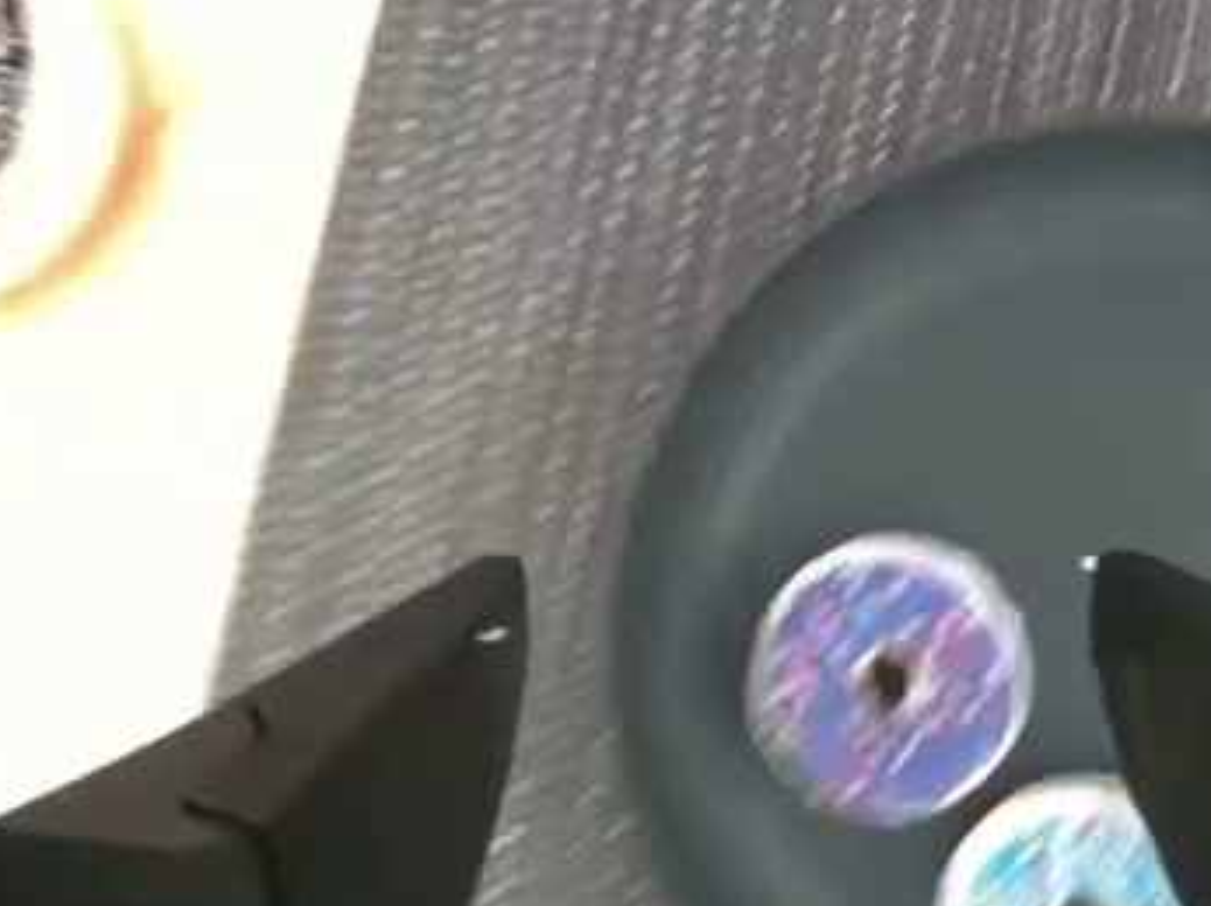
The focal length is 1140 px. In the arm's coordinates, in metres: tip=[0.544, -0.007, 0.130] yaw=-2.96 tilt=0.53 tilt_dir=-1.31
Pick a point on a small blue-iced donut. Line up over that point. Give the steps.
Small blue-iced donut: pixel (890, 676)
Spot straight below the gripper: (796, 617)
Error right in the picture ≈ 0.017 m
Error up in the picture ≈ -0.010 m
Picture right, in the arm's axes = (cos(yaw), sin(yaw)) = (cos(-2.96), sin(-2.96)) = (-0.984, -0.181)
Picture up, in the arm's axes = (-sin(yaw), cos(yaw)) = (0.181, -0.984)
Move = error right · picture right + error up · picture up = 0.017 · (-0.984, -0.181) + (-0.010) · (0.181, -0.984) = (-0.019, 0.007) m
Target = tip + move = (0.544, -0.007) + (-0.019, 0.007) = (0.525, 0.000) m
Distance to move = √((-0.019)² + 0.007²) = 0.02025 m
Lined up before moving (within 0.02 m)? 0.02025 ≥ 0.02, so no
